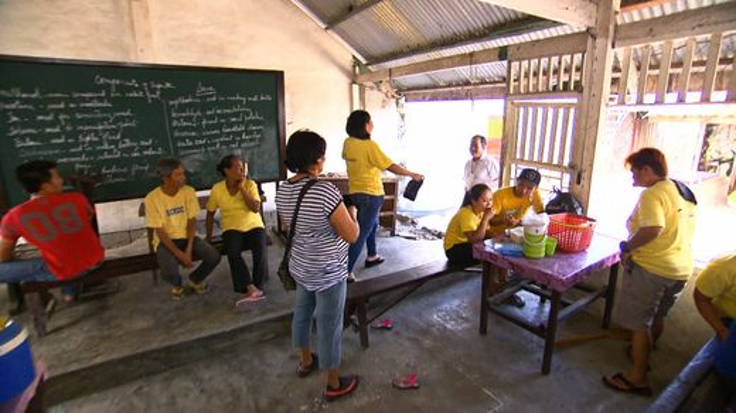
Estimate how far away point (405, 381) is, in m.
2.619
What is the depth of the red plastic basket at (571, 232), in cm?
285.5
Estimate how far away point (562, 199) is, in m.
3.471
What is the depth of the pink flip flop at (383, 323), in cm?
333.2
